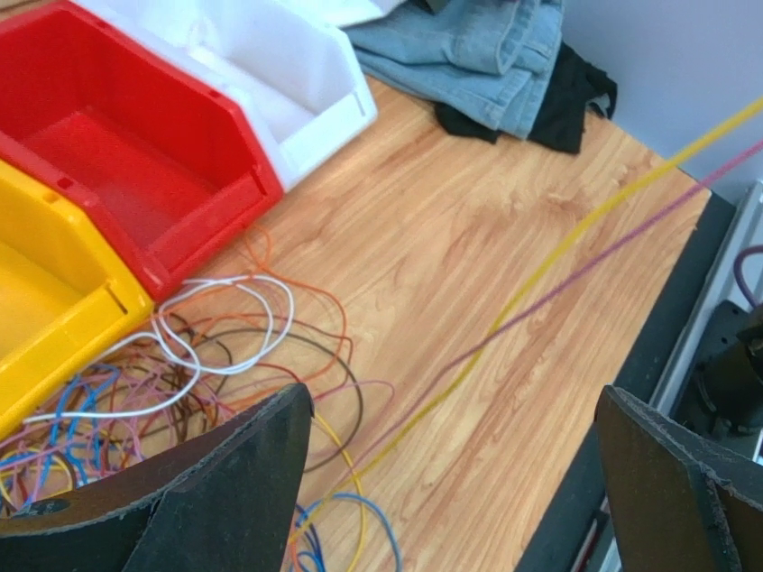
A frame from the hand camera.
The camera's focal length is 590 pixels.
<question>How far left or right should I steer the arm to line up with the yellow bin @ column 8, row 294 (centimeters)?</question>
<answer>26.9 left</answer>
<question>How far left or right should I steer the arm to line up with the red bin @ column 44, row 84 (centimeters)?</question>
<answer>27.8 left</answer>
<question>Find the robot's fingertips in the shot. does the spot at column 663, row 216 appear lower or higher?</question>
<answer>higher</answer>
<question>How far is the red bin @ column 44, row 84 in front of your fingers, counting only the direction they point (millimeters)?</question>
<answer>292</answer>
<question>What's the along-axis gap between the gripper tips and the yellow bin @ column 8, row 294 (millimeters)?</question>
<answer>155</answer>
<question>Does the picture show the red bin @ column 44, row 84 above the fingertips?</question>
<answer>yes</answer>
